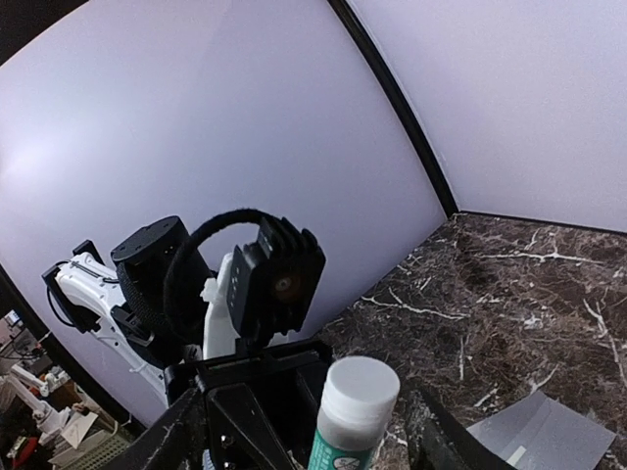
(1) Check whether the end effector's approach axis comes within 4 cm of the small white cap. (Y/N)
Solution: Y
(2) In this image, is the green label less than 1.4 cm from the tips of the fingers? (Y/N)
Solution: N
